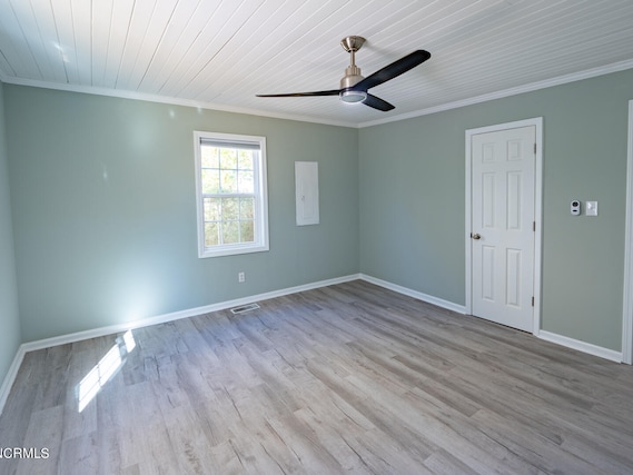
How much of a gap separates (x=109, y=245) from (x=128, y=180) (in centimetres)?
71

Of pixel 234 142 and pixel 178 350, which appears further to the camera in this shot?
pixel 234 142

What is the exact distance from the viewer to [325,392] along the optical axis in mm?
2546

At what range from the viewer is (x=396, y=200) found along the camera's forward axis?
16.2 ft

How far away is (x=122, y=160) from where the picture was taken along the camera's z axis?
137 inches

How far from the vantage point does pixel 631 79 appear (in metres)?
2.84

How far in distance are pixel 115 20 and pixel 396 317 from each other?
3721 mm

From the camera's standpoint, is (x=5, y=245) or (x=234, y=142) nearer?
(x=5, y=245)

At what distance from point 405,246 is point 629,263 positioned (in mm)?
2358

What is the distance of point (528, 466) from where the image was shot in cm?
186

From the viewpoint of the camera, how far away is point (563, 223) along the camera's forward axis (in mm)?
3285

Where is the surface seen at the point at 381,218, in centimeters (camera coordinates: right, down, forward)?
(98, -29, 521)

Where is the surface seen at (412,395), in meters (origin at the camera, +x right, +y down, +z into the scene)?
(0.70, 1.16, 2.50)

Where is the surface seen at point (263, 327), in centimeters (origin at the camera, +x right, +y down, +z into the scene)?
(-60, 100, 373)

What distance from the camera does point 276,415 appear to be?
89.5 inches

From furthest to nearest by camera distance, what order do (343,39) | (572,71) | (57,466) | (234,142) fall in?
1. (234,142)
2. (572,71)
3. (343,39)
4. (57,466)

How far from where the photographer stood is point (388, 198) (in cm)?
505

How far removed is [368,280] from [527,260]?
239cm

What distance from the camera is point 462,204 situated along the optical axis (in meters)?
4.11

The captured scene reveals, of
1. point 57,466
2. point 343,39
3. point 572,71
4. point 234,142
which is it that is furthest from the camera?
point 234,142

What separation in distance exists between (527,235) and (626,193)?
0.83 m

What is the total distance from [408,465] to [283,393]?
39.8 inches

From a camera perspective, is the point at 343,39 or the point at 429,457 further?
the point at 343,39
